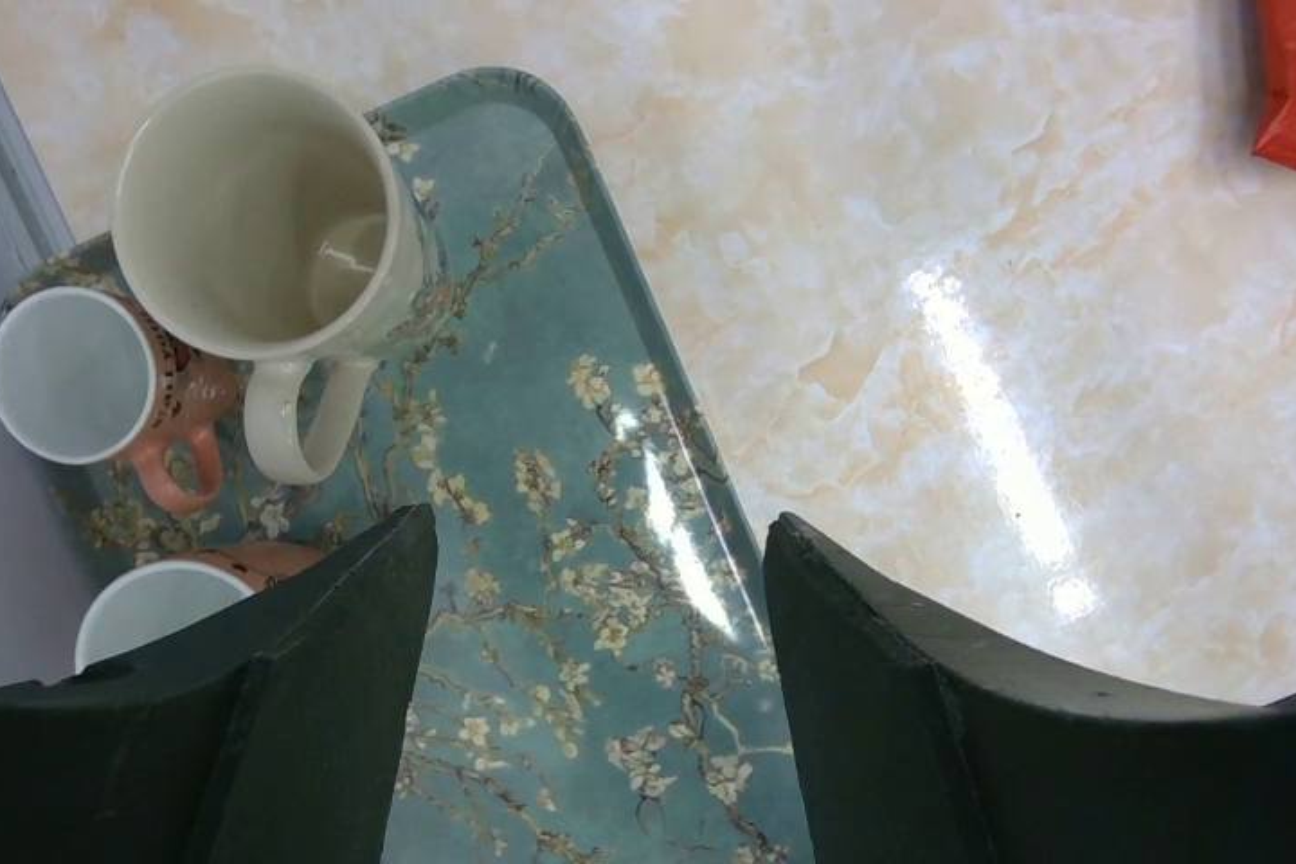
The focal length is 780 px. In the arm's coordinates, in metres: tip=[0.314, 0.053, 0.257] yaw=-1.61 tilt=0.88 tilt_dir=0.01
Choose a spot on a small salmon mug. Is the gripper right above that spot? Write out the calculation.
Small salmon mug: pixel (179, 589)
Where the gripper would land: (620, 476)
Error right in the picture ≈ -0.166 m
Error up in the picture ≈ -0.040 m
Picture right, in the arm's axes = (cos(yaw), sin(yaw)) = (cos(-1.61), sin(-1.61)) = (-0.039, -0.999)
Picture up, in the arm's axes = (-sin(yaw), cos(yaw)) = (0.999, -0.039)
Move = error right × picture right + error up × picture up = -0.166 × (-0.039, -0.999) + (-0.040) × (0.999, -0.039) = (-0.033, 0.167) m
New position = tip + move = (0.314, 0.053) + (-0.033, 0.167) = (0.281, 0.220) m
Distance to move = √((-0.033)² + 0.167²) = 0.170 m
Lined up (within 0.02 m)? 0.170 ≥ 0.02, so no
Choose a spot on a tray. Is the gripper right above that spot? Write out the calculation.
Tray: pixel (598, 746)
Where the gripper would land: (620, 476)
Error right in the picture ≈ -0.011 m
Error up in the picture ≈ -0.136 m
Picture right, in the arm's axes = (cos(yaw), sin(yaw)) = (cos(-1.61), sin(-1.61)) = (-0.039, -0.999)
Picture up, in the arm's axes = (-sin(yaw), cos(yaw)) = (0.999, -0.039)
Move = error right × picture right + error up × picture up = -0.011 × (-0.039, -0.999) + (-0.136) × (0.999, -0.039) = (-0.135, 0.016) m
New position = tip + move = (0.314, 0.053) + (-0.135, 0.016) = (0.179, 0.069) m
Distance to move = √((-0.135)² + 0.016²) = 0.136 m
Lined up (within 0.02 m)? 0.136 ≥ 0.02, so no
